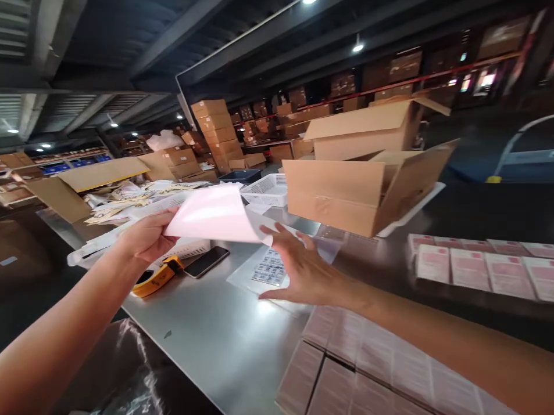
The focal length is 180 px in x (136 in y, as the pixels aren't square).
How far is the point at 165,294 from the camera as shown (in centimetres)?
60.2

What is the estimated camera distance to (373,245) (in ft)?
2.251

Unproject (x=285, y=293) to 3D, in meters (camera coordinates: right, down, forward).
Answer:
(0.010, 0.161, 0.268)

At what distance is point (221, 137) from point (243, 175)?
2.570 meters

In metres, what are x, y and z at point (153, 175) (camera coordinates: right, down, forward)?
(-1.391, -0.482, 1.872)

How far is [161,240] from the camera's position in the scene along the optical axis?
24.2 cm

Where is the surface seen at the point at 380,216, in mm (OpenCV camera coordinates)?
(230, 27, 459)

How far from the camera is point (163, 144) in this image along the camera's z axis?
164.16 inches

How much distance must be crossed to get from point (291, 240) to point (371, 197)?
24.2 centimetres

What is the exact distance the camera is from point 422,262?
1.624 feet

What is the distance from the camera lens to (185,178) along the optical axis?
420.6 centimetres

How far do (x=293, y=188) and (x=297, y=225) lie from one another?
1.695 feet

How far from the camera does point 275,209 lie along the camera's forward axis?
0.994 metres

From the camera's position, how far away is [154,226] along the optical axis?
0.221m

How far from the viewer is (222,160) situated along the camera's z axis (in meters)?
4.396
